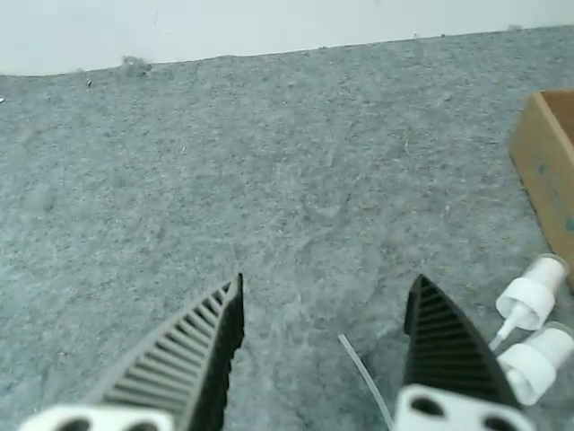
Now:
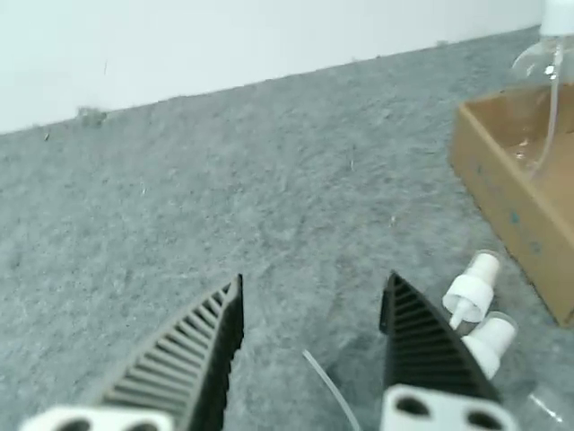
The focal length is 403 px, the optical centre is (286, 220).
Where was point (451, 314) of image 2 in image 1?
[503, 319]
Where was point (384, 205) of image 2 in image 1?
[438, 192]
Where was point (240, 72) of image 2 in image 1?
[294, 36]
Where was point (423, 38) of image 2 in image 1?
[494, 21]
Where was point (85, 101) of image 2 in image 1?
[132, 52]
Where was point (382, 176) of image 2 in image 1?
[438, 162]
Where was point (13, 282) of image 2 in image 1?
[45, 224]
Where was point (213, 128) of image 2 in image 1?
[260, 92]
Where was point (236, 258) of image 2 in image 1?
[274, 228]
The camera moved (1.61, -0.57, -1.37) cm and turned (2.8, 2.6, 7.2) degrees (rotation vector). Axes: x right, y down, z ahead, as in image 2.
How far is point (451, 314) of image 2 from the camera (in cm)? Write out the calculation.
Match in image 1: (503, 319)
Lens distortion: small
Without the rotation = (503, 319) rotated by (-2.8, -2.6, -7.2) degrees = (494, 311)
Disparity in x = 494 − 451 = 43 px
Pixels from centre = 494 − 286 = 208 px
Depth = (focal length × move right − pixels from centre × move ahead) ÷ disparity = (403 × 1.61 − 208 × (-1.37)) ÷ 43 = (648.83 − (-284.96)) ÷ 43 = 933.79 ÷ 43 = 21.7 cm
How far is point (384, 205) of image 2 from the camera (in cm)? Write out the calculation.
Match in image 1: (438, 192)
Lens distortion: small
Without the rotation = (438, 192) rotated by (-2.8, -2.6, -7.2) degrees = (414, 195)
Disparity in x = 414 − 384 = 30 px
Pixels from centre = 414 − 286 = 128 px
Depth = (focal length × move right − pixels from centre × move ahead) ÷ disparity = (403 × 1.61 − 128 × (-1.37)) ÷ 30 = (648.83 − (-175.36)) ÷ 30 = 824.19 ÷ 30 = 27.5 cm
